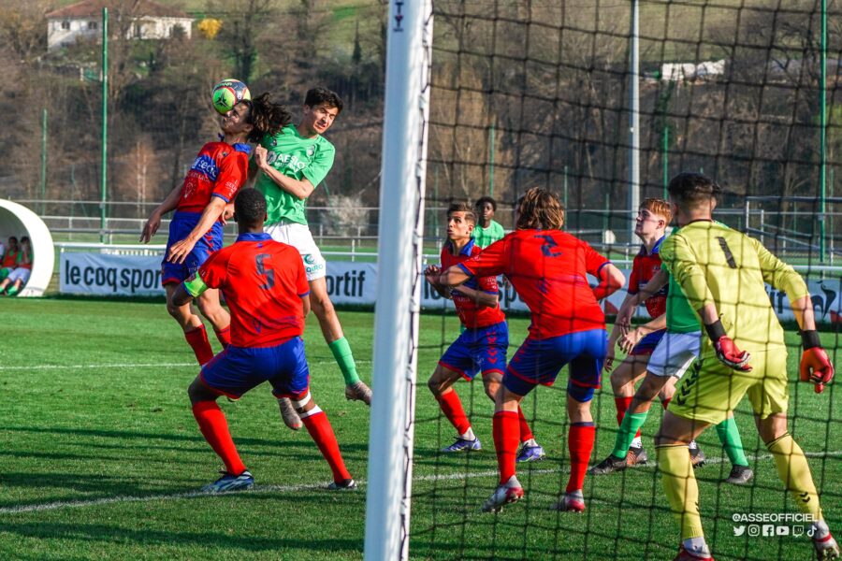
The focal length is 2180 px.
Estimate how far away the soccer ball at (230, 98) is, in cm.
1411.7
